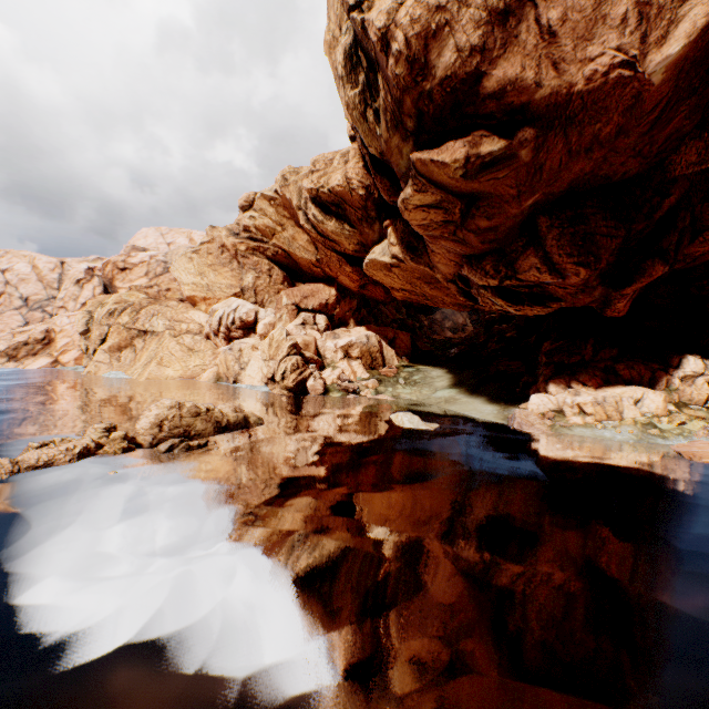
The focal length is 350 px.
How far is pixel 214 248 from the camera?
67562mm

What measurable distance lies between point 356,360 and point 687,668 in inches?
1728

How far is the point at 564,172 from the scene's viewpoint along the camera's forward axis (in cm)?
2312

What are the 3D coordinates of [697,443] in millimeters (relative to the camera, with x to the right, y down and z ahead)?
(24588, 6395, 25422)

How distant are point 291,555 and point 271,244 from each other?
56.8 meters

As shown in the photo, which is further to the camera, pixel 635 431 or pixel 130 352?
pixel 130 352

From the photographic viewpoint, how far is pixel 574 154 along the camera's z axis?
70.2ft

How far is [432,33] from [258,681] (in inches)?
1099

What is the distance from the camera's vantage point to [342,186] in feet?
135

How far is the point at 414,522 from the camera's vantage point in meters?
13.8

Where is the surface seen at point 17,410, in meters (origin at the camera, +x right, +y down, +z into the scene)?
(-29.45, 4.88, 30.95)

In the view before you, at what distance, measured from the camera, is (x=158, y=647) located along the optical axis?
7938mm

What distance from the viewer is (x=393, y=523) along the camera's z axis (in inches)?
539

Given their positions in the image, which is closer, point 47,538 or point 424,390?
point 47,538

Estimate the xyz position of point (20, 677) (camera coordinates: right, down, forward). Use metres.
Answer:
(-6.72, 6.50, 7.14)

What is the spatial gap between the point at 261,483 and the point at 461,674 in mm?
11713

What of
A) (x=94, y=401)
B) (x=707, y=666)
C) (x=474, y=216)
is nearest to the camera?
(x=707, y=666)

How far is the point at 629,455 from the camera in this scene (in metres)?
23.2

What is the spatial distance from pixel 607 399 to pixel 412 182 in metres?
24.1

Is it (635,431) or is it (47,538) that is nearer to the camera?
(47,538)

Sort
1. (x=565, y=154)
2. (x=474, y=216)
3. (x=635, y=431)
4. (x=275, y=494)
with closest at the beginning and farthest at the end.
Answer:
1. (x=275, y=494)
2. (x=565, y=154)
3. (x=474, y=216)
4. (x=635, y=431)

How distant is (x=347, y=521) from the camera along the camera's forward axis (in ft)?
45.2

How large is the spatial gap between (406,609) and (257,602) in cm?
394
